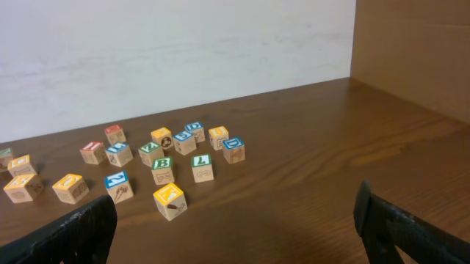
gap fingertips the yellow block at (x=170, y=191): 9.2 in
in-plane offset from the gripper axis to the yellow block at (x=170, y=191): left: 3.2 in / down: 5.1 in
